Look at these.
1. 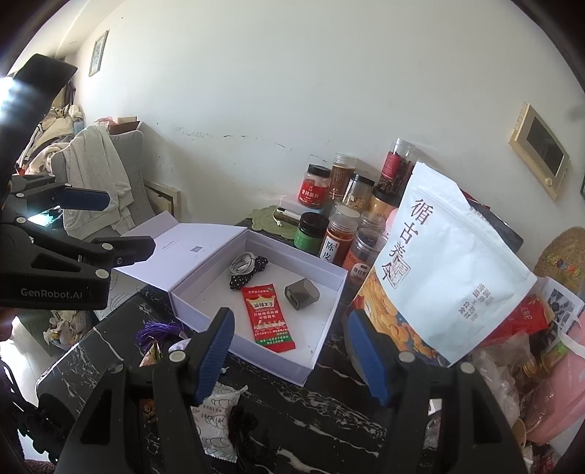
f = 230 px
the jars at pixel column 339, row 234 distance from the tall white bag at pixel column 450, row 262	26.6 cm.
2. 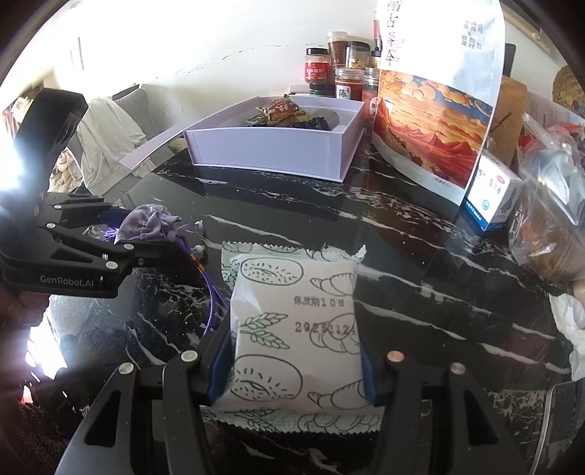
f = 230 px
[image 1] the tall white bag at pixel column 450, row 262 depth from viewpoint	19.8 cm.
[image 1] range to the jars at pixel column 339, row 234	44.9 cm.
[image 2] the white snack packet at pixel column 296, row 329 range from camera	8.4 cm.
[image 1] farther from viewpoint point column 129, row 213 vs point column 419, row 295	Point column 129, row 213.
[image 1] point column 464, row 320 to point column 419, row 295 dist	6.5 cm.
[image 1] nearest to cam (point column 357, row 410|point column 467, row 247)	Point column 467, row 247.
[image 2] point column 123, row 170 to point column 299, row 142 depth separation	46.1 cm.
